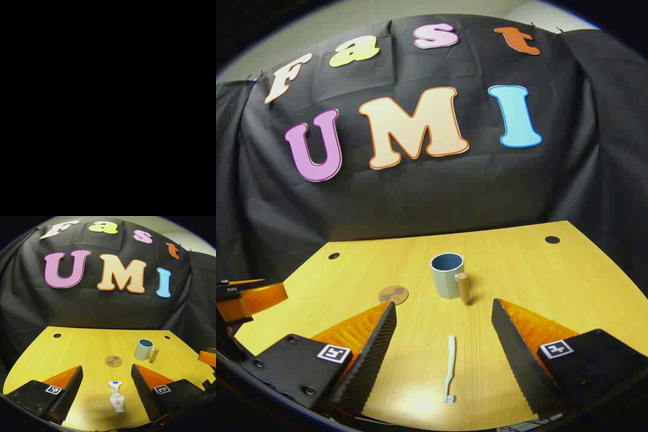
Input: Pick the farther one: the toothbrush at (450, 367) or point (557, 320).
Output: point (557, 320)
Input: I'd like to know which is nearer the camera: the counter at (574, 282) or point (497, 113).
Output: counter at (574, 282)
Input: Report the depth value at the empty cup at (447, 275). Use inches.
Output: 15.5
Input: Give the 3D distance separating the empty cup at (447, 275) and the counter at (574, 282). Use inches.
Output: 12.6
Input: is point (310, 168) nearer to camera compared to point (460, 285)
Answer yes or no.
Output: No.
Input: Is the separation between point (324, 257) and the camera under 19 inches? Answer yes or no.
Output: No.
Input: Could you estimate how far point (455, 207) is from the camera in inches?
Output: 29.3
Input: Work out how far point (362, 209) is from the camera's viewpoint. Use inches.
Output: 30.1
